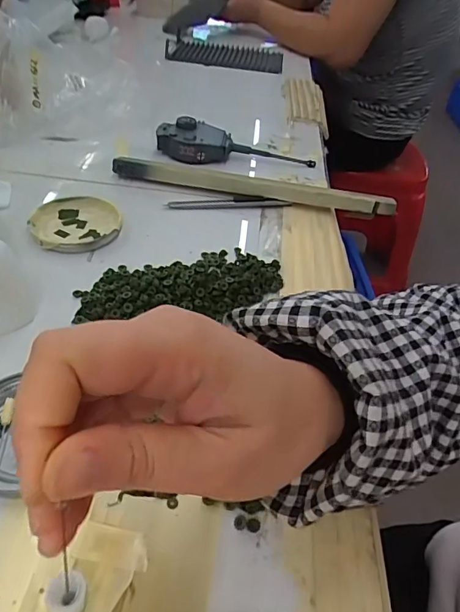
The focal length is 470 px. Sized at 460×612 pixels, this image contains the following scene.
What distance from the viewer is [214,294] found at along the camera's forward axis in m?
0.365

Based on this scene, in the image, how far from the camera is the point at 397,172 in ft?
4.474

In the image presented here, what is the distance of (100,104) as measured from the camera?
61.4 centimetres

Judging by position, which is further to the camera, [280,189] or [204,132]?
[204,132]

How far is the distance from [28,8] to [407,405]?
928 mm

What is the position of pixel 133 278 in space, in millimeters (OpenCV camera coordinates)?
(-76, -21, 367)

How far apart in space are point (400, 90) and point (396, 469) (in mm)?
1132

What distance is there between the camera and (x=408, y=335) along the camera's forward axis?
9.25 inches

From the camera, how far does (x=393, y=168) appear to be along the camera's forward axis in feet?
4.429

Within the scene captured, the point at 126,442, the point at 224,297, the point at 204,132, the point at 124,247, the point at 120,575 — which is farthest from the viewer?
the point at 204,132

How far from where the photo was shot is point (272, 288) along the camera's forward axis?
0.384 meters

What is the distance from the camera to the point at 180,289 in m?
0.357

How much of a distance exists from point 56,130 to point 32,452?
21.17 inches

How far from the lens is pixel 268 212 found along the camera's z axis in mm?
483

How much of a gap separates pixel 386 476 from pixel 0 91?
563 millimetres

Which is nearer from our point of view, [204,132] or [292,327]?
[292,327]

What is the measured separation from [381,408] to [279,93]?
758 millimetres

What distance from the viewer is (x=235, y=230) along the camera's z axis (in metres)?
0.471

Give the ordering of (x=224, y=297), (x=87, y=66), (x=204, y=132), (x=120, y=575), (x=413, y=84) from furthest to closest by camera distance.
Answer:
(x=413, y=84)
(x=87, y=66)
(x=204, y=132)
(x=224, y=297)
(x=120, y=575)

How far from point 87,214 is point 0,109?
20.2 centimetres

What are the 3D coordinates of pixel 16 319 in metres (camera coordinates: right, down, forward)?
(-0.146, 0.009, 0.319)

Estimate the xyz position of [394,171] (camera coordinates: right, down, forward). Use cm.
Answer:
(48.3, -39.4, 137.0)

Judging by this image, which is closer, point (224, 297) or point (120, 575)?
point (120, 575)
